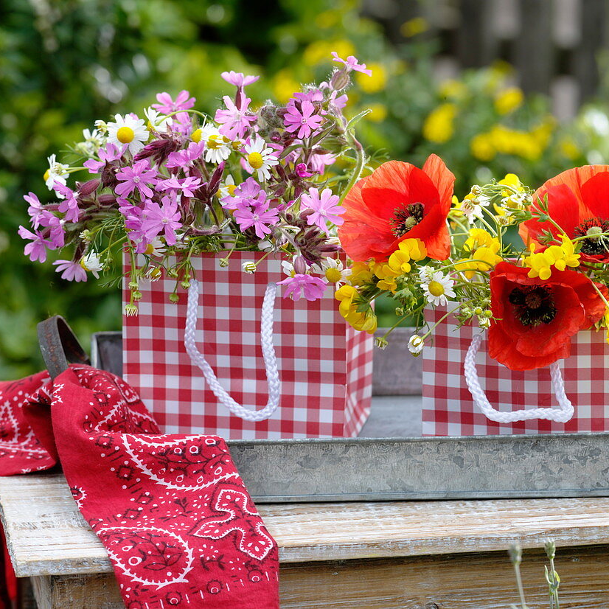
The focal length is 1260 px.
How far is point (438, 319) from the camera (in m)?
0.719
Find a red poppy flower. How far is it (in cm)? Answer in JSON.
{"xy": [596, 210], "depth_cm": 68.5}
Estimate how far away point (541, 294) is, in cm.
68.3
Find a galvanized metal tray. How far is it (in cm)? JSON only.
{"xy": [444, 461], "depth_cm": 71.0}
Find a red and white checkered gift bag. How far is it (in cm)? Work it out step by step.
Pixel: (247, 357)
Endpoints: (123, 327), (371, 386)
Span in the image = sqrt((371 - 123)**2 + (386 - 327)**2) = 255 px
True span ~ 15.0 cm
Depth = focal length * true span / span in the image = 1260 * 15.0 / 255 = 74.1 cm
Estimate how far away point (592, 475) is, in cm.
71.3
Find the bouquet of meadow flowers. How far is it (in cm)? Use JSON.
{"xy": [534, 282], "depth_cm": 66.9}
